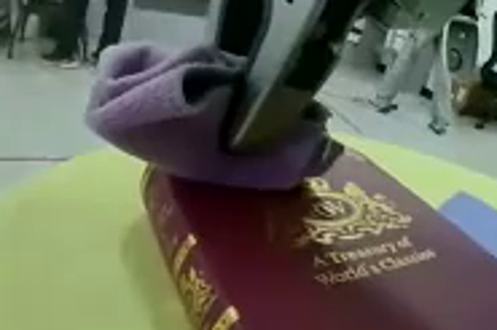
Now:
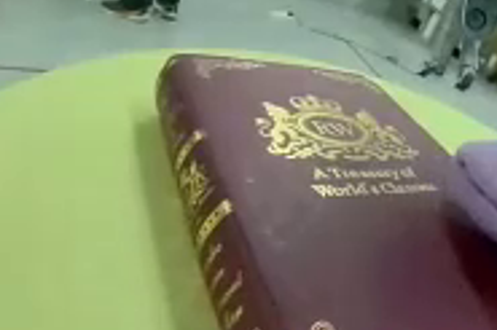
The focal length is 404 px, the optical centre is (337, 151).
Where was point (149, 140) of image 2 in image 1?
[139, 238]
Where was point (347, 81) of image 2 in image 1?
hidden
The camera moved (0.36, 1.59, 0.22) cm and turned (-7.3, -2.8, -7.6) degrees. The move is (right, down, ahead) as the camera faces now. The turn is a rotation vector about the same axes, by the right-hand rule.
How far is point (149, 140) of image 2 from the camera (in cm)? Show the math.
Match in image 1: (139, 238)
Lens distortion: too large to triangulate
Depth by eye ≈ 24.1 cm
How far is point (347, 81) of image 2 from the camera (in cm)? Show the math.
Match in image 1: hidden, so can't triangulate
Depth by eye ≈ 30.2 cm
